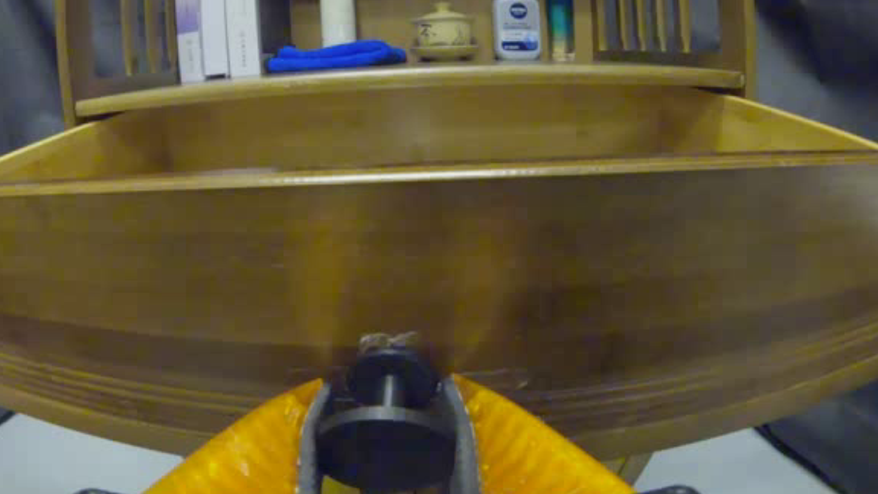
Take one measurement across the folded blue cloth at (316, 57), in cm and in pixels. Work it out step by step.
Real size ≈ 15.6 cm
Endpoints: (266, 62), (405, 50)
Size in pixels = √((405 - 266)² + (62 - 50)²) = 140 px
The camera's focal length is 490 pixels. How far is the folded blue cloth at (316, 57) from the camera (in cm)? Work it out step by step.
Depth = focal length · real size / size in pixels = 490 · 15.6 / 140 = 54.6 cm
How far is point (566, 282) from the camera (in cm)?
14.1
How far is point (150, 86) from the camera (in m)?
0.46
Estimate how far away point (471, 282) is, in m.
0.14
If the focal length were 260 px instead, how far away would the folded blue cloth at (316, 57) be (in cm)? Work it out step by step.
Depth = focal length · real size / size in pixels = 260 · 15.6 / 140 = 29.0 cm
